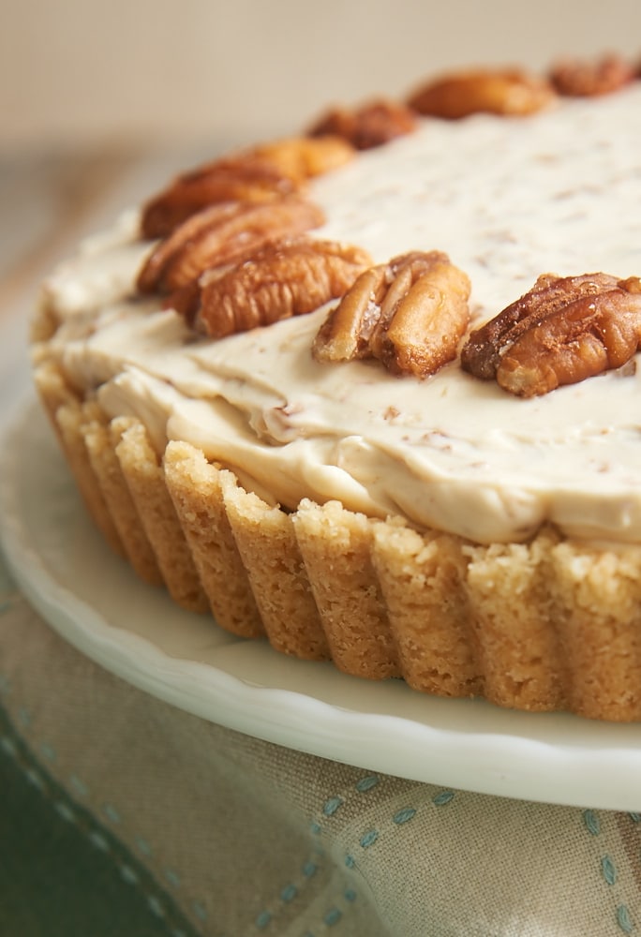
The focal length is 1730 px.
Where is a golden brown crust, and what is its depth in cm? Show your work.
Location: (156, 513)
Edge pixels: (119, 417), (194, 610)
Span in the image = sqrt((194 - 119)^2 + (610 - 417)^2) = 207 px
Actual span ≈ 2.8 cm
Depth = focal length * actual span / span in the image = 1730 * 2.8 / 207 = 23.4 cm
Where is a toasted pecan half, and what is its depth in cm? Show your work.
Location: (271, 285)
Edge pixels: (183, 313), (368, 255)
Span in the image = sqrt((368 - 183)^2 + (313 - 255)^2) = 194 px
Actual span ≈ 2.6 cm
Depth = focal length * actual span / span in the image = 1730 * 2.6 / 194 = 23.2 cm
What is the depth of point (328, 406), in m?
0.215
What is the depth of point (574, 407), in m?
0.205
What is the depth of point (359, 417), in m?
0.211
